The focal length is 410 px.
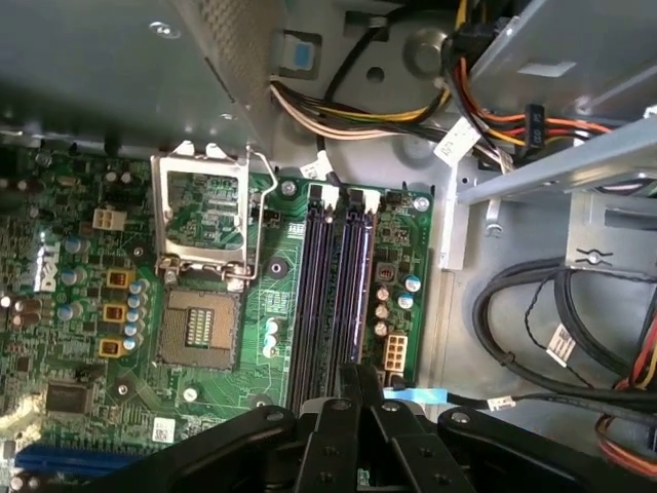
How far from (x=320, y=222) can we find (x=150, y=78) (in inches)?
4.35

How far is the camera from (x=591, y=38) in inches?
5.42

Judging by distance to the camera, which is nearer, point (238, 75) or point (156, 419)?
point (238, 75)

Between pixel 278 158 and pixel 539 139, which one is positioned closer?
pixel 539 139

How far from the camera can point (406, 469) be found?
0.082 meters

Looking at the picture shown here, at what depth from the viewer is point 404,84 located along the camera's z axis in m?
0.228

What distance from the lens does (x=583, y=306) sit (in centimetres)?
23.2

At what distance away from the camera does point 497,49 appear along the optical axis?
0.155 m

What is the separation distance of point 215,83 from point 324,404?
0.324ft

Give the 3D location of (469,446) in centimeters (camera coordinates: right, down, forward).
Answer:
(3.5, 4.9, 10.0)

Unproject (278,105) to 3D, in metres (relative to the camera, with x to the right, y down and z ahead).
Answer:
(-0.028, -0.081, 0.225)

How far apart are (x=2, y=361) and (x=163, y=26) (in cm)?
21.8

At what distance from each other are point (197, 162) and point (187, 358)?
0.103m

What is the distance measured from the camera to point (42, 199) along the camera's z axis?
0.704ft

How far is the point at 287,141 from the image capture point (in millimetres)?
227

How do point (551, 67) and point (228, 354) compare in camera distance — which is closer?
point (551, 67)

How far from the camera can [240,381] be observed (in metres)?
0.219
